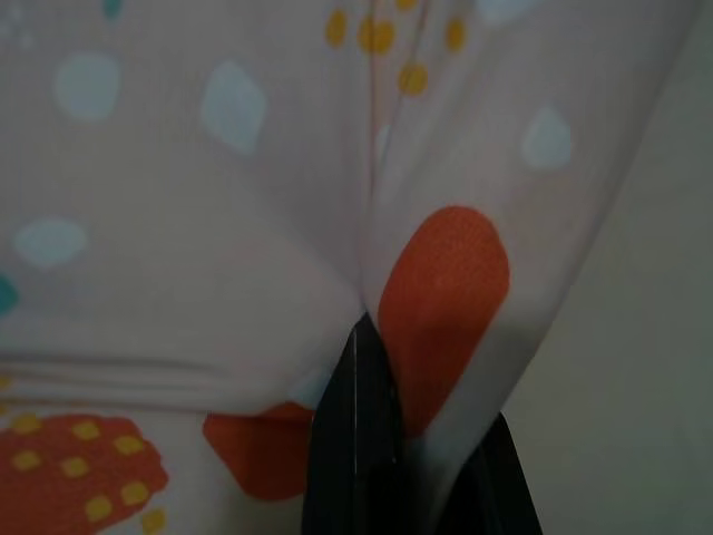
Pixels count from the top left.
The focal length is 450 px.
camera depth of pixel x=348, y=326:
4in
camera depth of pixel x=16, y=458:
4in
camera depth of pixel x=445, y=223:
3in
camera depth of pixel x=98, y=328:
4in
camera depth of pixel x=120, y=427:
4in
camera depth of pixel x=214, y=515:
4in
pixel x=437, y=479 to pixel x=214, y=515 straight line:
2in
